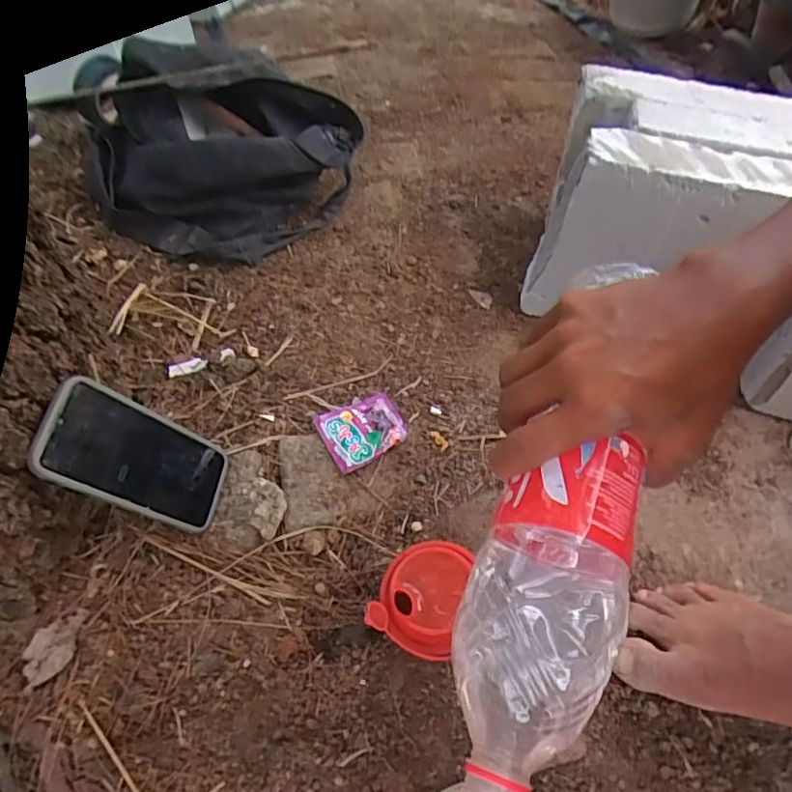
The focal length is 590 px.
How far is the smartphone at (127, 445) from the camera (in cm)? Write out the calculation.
Edges: (41, 420), (221, 490)
Physical size parallel to the image plane ≈ 16.1 cm
Size in the image = √((221 − 41)² + (490 − 420)²) = 193 px
Distance = focal length × physical size / size in the image = 590 × 16.1 / 193 = 49.2 cm
